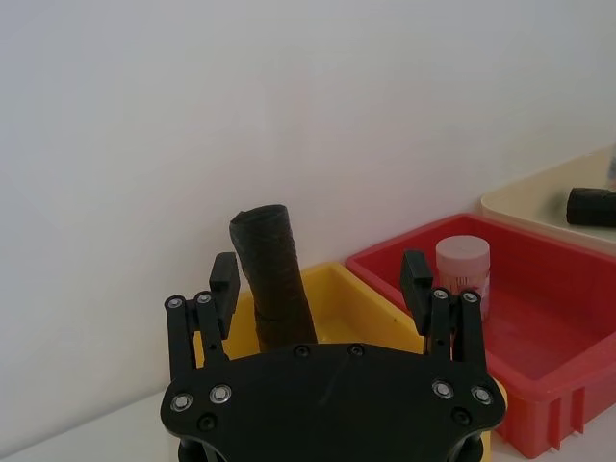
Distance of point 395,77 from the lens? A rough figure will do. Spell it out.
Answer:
forty-one centimetres
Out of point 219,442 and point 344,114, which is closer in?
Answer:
point 219,442
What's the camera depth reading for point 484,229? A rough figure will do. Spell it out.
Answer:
forty-five centimetres
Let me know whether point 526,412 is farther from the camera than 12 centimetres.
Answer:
yep
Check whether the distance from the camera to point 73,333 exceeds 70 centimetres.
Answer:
nope
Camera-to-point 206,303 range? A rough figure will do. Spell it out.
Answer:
fifteen centimetres
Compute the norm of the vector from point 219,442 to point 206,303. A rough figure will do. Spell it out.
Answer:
six centimetres
